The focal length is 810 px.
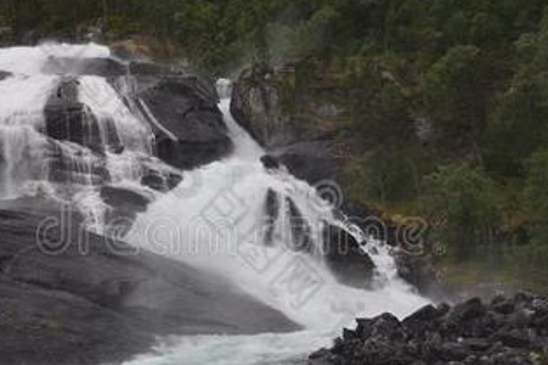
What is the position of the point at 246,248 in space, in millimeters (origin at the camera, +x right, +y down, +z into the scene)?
(-1960, 4786, 58442)

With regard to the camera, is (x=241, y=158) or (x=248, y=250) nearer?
(x=248, y=250)

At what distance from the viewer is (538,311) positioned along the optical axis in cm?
3500

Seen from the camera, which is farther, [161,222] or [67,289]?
[161,222]

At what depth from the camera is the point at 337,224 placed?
206ft

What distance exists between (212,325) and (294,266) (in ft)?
55.6

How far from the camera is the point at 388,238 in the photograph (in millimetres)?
65986

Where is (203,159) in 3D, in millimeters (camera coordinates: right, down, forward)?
(-6531, -2074, 74954)

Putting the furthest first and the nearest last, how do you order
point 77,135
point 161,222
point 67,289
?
point 77,135
point 161,222
point 67,289

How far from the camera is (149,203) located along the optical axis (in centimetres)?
5991

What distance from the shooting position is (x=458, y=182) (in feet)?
203

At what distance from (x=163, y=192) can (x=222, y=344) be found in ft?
91.4

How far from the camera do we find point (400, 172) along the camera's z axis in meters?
76.0

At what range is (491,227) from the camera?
61.4 m

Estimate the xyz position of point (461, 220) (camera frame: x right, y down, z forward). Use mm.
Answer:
(13701, 2835, 60108)

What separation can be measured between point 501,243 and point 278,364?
3572cm

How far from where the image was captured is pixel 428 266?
2396 inches

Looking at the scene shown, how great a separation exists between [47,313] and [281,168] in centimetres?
4203

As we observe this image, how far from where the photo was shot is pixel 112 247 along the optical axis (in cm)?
4747

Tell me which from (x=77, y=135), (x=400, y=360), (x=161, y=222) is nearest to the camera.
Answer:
(x=400, y=360)

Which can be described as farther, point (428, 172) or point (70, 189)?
point (428, 172)

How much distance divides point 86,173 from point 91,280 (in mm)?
22694

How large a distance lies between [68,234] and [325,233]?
20.9m
